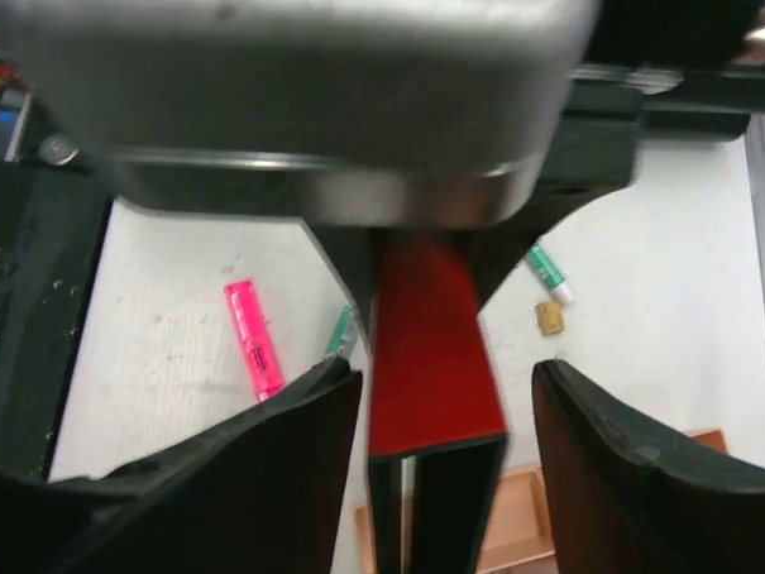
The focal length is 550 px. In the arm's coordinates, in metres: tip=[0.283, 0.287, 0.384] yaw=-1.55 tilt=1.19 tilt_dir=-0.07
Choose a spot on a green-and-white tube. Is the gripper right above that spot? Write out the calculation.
Green-and-white tube: pixel (541, 264)
Spot straight below the gripper: (356, 444)
Gap right in the picture ≈ 0.180 m
Gap up in the picture ≈ 0.181 m
Picture right, in the arm's axes = (cos(yaw), sin(yaw)) = (cos(-1.55), sin(-1.55)) = (0.021, -1.000)
Picture up, in the arm's axes = (-sin(yaw), cos(yaw)) = (1.000, 0.021)
Move = gap right × picture right + gap up × picture up = 0.180 × (0.021, -1.000) + 0.181 × (1.000, 0.021) = (0.185, -0.176) m
Target = tip + move = (0.283, 0.287) + (0.185, -0.176) = (0.468, 0.111) m
Distance to move = √(0.185² + (-0.176)²) = 0.255 m
Lined up (within 0.02 m)? 0.255 ≥ 0.02, so no
